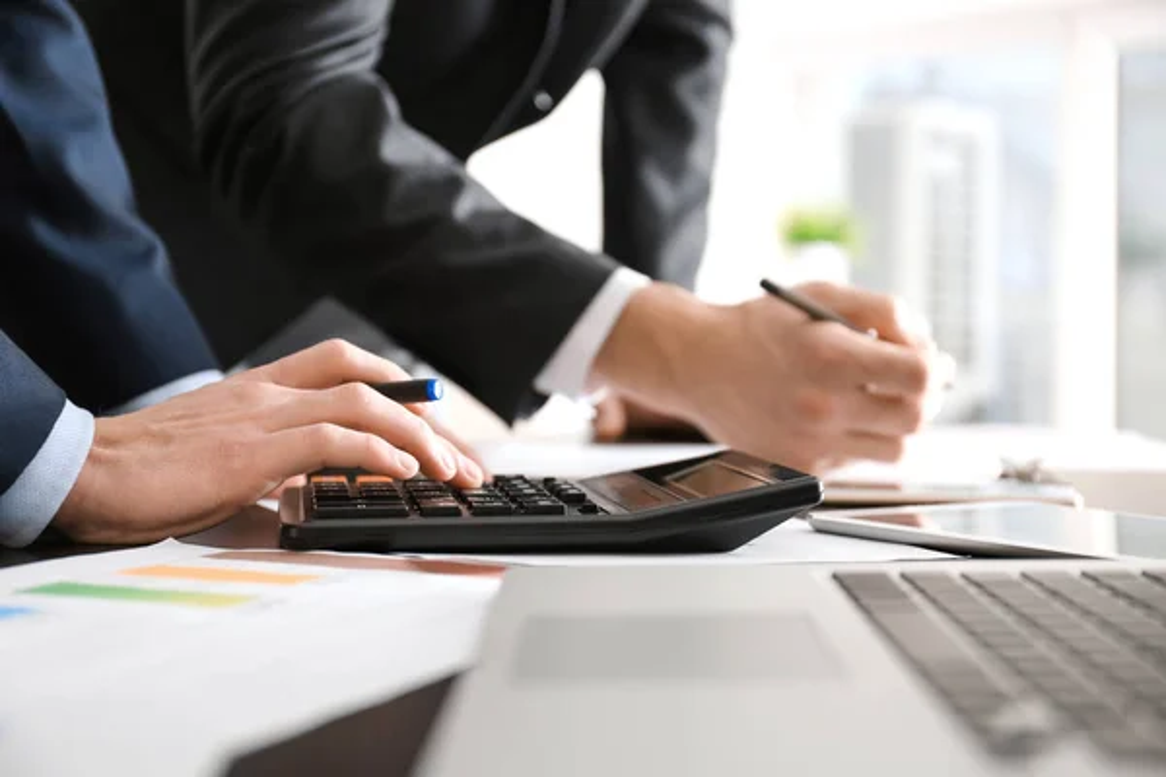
length of the calculator seen at column 552, row 509 (cm): 18.0
nearest pick (the white shirt cuff seen at column 589, row 337, the calculator seen at column 552, row 509): calculator
